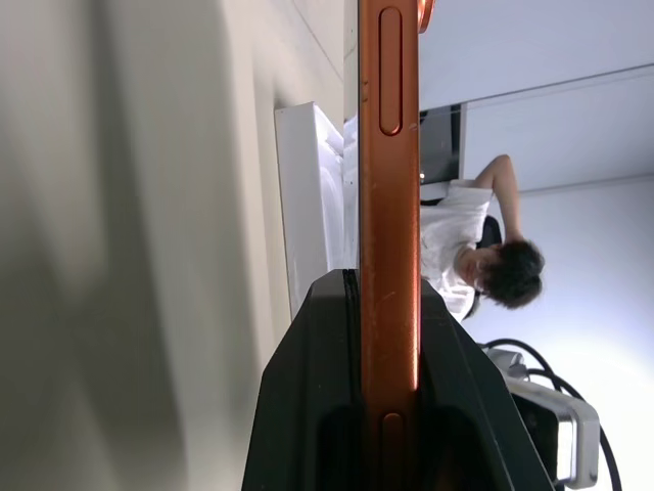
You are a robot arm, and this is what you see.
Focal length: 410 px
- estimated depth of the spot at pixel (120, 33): 0.101 m
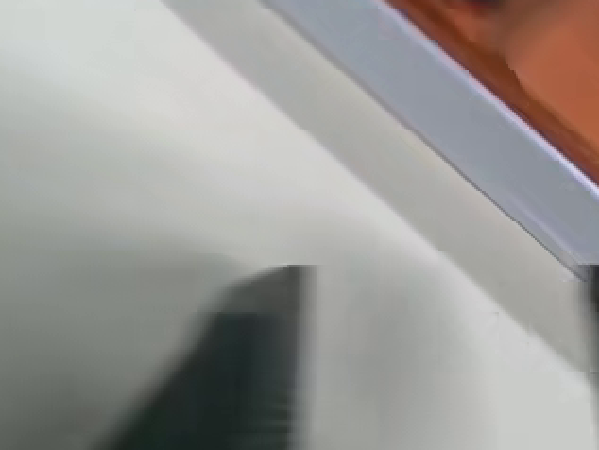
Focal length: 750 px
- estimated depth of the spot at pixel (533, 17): 0.165 m
